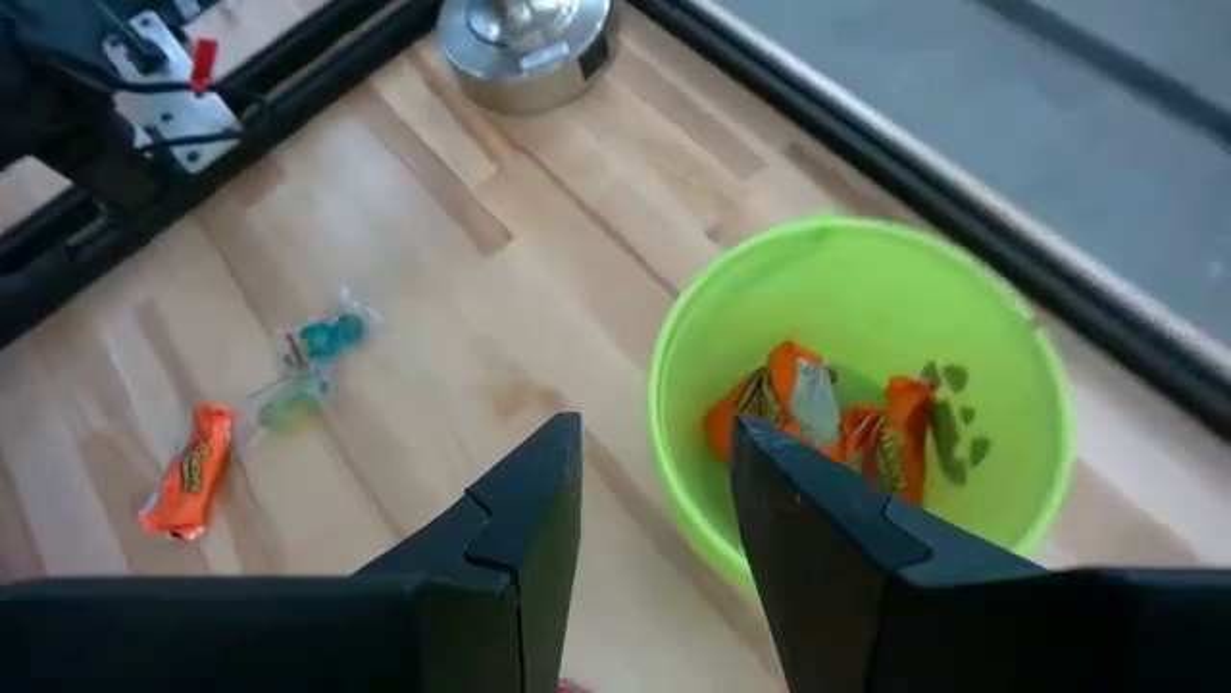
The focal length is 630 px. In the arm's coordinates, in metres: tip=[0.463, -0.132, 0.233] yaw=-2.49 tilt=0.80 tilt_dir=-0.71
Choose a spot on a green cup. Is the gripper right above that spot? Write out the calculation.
Green cup: pixel (866, 393)
Going straight down, the gripper lands at: (717, 537)
Gap right in the picture ≈ 0.074 m
Gap up in the picture ≈ 0.079 m
Picture right, in the arm's axes = (cos(yaw), sin(yaw)) = (cos(-2.49), sin(-2.49)) = (-0.795, -0.606)
Picture up, in the arm's axes = (-sin(yaw), cos(yaw)) = (0.606, -0.795)
Move = gap right * picture right + gap up * picture up = 0.074 * (-0.795, -0.606) + 0.079 * (0.606, -0.795) = (-0.011, -0.108) m
New position = tip + move = (0.463, -0.132) + (-0.011, -0.108) = (0.452, -0.240) m
Length of the move = sqrt((-0.011)^2 + (-0.108)^2) = 0.109 m
Lined up (within 0.02 m)? 0.109 >= 0.02, so no
